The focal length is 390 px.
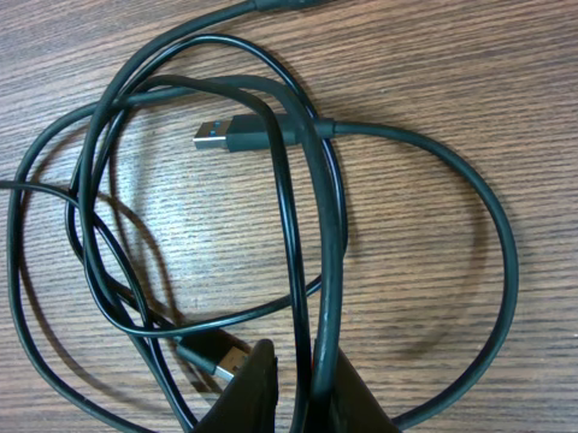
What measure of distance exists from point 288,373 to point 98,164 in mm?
112

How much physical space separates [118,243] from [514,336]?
150mm

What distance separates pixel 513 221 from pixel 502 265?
15 millimetres

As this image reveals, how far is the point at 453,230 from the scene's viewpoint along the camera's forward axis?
130mm

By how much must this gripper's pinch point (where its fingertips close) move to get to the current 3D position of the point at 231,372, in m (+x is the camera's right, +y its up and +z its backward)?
(-0.023, -0.022, -0.048)

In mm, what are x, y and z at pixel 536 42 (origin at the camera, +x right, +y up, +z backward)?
(80, 56, -123)

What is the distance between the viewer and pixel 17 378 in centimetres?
17.3

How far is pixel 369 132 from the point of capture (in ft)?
0.435

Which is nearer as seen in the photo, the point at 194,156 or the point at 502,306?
the point at 502,306

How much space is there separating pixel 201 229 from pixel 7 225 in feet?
0.293

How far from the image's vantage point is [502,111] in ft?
0.413

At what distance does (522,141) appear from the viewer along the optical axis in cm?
12.5

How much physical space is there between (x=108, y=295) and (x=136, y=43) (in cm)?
10.1

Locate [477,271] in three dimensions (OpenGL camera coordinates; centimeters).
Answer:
(6.3, -1.8, -12.8)

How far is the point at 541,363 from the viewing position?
124 millimetres

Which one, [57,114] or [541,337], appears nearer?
[541,337]

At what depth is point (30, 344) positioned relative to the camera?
169 mm

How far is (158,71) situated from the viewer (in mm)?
155

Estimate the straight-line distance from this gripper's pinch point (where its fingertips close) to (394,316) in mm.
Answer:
53

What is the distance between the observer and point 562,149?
0.400 ft

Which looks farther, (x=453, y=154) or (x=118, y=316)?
(x=118, y=316)

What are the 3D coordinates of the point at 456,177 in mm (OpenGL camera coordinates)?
(57, 13, -130)

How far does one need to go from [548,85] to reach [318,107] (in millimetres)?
75

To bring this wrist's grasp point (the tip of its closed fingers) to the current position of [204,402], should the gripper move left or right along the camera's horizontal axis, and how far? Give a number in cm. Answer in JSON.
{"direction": "left", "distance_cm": 3.5}

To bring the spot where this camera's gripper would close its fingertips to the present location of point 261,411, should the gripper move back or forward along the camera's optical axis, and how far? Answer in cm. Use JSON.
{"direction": "back", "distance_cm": 2.7}
